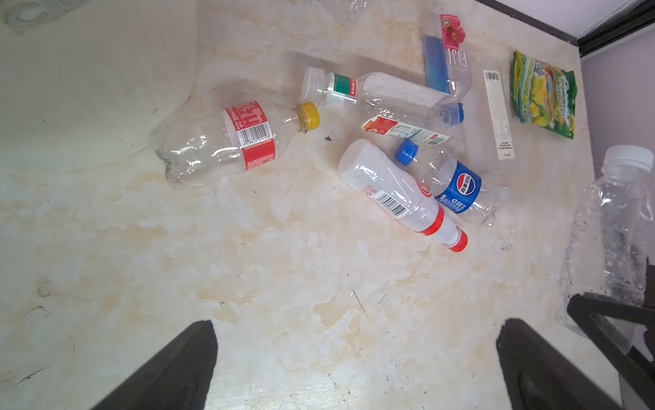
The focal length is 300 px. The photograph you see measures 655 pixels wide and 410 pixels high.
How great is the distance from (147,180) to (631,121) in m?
0.851

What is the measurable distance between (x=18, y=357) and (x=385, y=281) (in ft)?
1.124

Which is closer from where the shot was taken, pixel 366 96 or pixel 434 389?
pixel 366 96

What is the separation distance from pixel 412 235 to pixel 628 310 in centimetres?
23.4

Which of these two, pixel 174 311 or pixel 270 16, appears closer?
pixel 174 311

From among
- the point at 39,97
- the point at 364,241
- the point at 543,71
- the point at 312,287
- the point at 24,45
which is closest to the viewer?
the point at 24,45

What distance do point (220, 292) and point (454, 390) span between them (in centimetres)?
32.5

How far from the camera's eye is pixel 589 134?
567mm

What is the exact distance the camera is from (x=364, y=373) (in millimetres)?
378

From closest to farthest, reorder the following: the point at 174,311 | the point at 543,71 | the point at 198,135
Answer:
1. the point at 198,135
2. the point at 174,311
3. the point at 543,71

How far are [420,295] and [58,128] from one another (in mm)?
392

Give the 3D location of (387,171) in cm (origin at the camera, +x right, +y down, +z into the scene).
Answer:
(7.0, -3.7, 33.9)

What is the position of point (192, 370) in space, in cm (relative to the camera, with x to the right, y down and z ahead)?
(-3.7, 4.2, 9.4)

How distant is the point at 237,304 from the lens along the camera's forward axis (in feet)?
1.109

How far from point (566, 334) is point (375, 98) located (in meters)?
0.492

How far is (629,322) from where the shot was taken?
205 mm

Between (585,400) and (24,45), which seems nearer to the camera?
(585,400)

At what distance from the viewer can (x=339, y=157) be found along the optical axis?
38.7 cm

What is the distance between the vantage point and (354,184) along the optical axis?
341 mm

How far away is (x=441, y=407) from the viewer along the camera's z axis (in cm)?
40.9

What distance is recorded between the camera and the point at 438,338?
0.415 m

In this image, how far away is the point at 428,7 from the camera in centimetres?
45.4

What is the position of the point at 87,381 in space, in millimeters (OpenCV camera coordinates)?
(-203, 138, 298)
